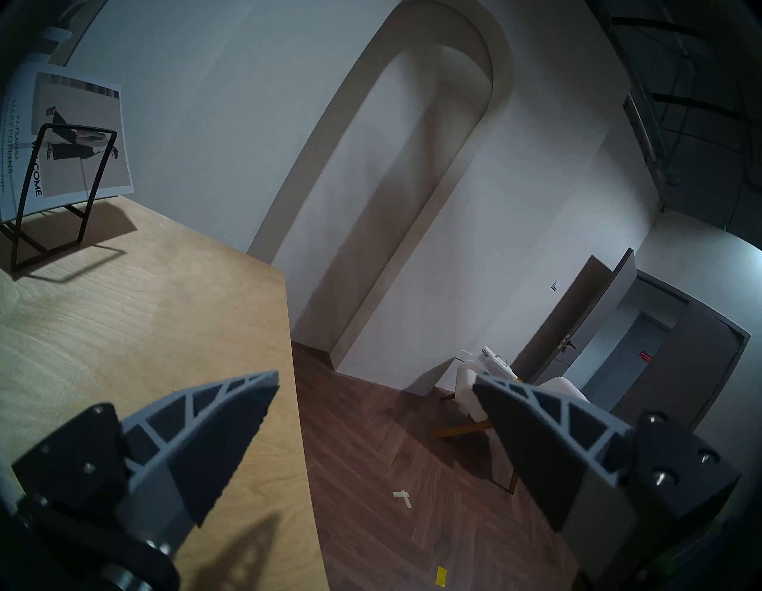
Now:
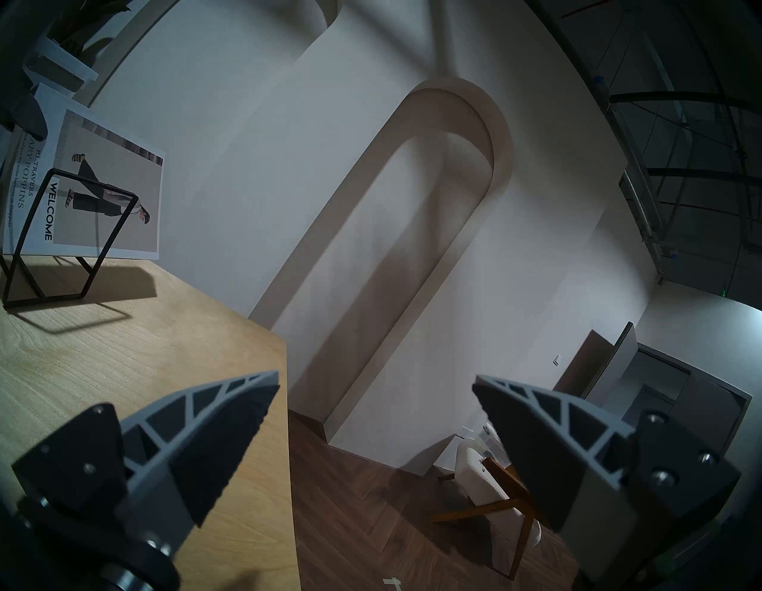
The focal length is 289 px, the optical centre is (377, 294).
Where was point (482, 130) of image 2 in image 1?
[480, 43]
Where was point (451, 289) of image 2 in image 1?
[450, 215]
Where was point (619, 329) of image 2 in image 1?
[618, 255]
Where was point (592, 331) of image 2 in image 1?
[592, 257]
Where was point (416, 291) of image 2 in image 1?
[414, 219]
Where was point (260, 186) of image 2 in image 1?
[243, 116]
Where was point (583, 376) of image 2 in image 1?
[581, 300]
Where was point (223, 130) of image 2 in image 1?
[199, 61]
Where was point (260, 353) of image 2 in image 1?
[259, 284]
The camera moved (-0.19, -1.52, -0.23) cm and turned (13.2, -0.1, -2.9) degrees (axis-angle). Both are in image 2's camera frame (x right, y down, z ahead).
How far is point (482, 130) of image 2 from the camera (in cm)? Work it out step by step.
Same point in image 1: (480, 43)
Lens distortion: too large to triangulate
Estimated depth ≈ 171.3 cm
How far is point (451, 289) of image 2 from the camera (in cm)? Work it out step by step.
Same point in image 1: (450, 215)
Lens distortion: small
Without the rotation = (450, 215) rotated by (-13.2, 0.1, 2.9) degrees = (450, 287)
Parallax in y = 287 - 289 = -2 px, too small to triangulate
Estimated depth ≈ 169.5 cm
